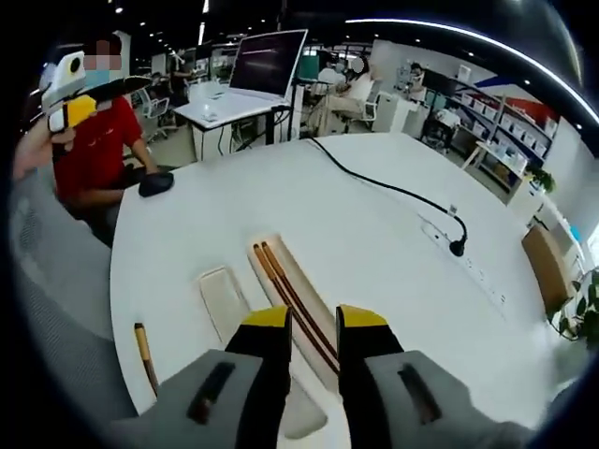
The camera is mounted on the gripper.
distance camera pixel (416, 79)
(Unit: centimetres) I'd estimate 335.8 centimetres.
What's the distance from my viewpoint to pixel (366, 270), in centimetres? 28.0 centimetres from the camera.
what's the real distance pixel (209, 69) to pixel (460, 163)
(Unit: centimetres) My estimate is 540.5 centimetres.
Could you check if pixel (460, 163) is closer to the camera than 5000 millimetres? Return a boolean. true
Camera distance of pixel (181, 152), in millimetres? Close to 2007 millimetres.
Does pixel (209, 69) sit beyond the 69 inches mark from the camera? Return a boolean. true
